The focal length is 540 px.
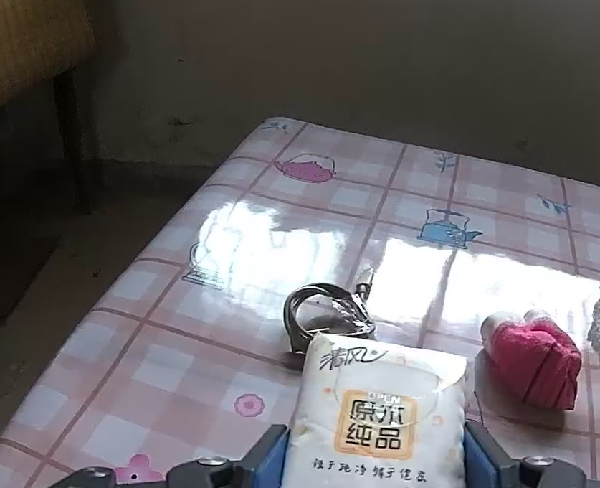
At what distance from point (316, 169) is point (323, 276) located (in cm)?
17.2

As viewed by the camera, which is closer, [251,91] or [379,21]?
[379,21]

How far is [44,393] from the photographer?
0.980 feet

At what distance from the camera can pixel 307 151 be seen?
57.4cm

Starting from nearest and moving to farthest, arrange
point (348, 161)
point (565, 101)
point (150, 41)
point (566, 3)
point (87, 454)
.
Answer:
1. point (87, 454)
2. point (348, 161)
3. point (566, 3)
4. point (565, 101)
5. point (150, 41)

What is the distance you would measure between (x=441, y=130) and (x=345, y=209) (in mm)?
688

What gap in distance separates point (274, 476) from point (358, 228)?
1.168 ft

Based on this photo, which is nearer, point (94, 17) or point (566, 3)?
point (566, 3)

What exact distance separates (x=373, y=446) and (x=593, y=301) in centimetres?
34.4

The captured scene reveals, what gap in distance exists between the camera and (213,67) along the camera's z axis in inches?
43.23

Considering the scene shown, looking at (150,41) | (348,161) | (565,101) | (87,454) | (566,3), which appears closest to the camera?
(87,454)

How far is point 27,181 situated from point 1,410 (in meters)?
0.677

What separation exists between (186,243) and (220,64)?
2.531 ft

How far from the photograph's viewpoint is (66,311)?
0.942 m

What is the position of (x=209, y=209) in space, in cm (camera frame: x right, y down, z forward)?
(-8.0, -3.2, 47.0)

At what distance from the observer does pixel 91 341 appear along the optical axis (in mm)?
339

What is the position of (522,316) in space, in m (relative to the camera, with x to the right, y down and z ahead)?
(0.165, 0.051, 0.369)

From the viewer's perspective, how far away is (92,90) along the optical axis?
1165 millimetres

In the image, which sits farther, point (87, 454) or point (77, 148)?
point (77, 148)

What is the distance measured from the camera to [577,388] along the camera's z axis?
0.952ft

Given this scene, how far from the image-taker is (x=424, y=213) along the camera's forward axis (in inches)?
18.79

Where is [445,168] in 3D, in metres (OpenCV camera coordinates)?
(0.154, -0.083, 0.556)

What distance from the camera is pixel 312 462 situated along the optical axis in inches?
4.62
